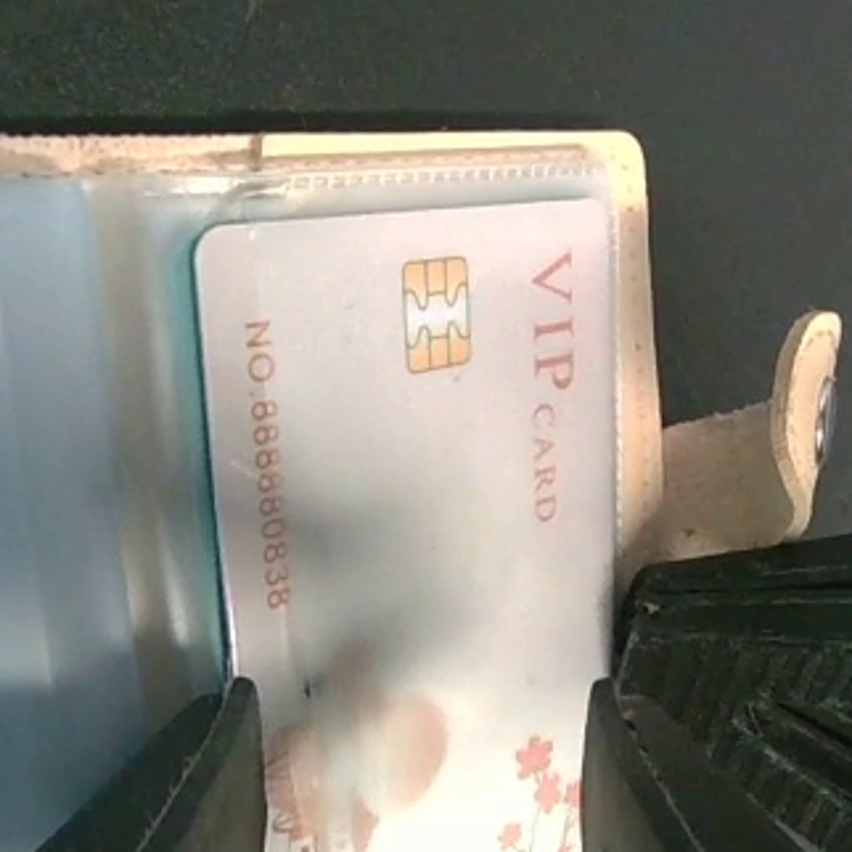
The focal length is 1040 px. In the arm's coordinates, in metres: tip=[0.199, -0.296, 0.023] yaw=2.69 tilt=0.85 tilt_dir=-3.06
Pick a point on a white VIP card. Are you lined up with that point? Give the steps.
White VIP card: pixel (416, 514)
Going straight down, the gripper lands at: (347, 715)
Error right in the picture ≈ 0.008 m
Error up in the picture ≈ 0.020 m
Picture right, in the arm's axes = (cos(yaw), sin(yaw)) = (cos(2.69), sin(2.69)) = (-0.900, 0.436)
Picture up, in the arm's axes = (-sin(yaw), cos(yaw)) = (-0.436, -0.900)
Move = error right × picture right + error up × picture up = 0.008 × (-0.900, 0.436) + 0.020 × (-0.436, -0.900) = (-0.016, -0.015) m
Goal = tip + move = (0.199, -0.296) + (-0.016, -0.015) = (0.183, -0.311) m
Length of the move = √((-0.016)² + (-0.015)²) = 0.022 m
Lined up (within 0.02 m)? 0.022 ≥ 0.02, so no
